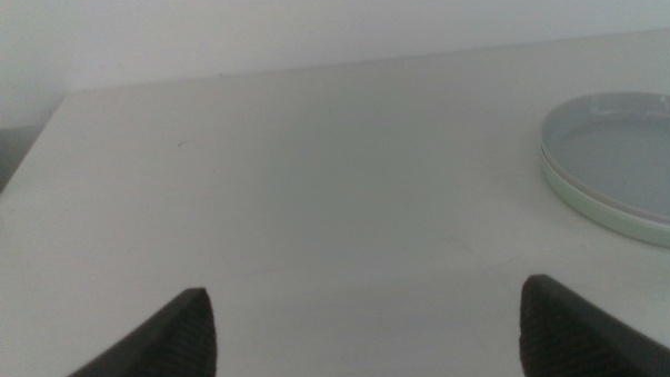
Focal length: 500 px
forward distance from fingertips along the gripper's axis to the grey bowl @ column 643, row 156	317 millimeters
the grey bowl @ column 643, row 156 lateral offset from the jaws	245 millimeters to the right
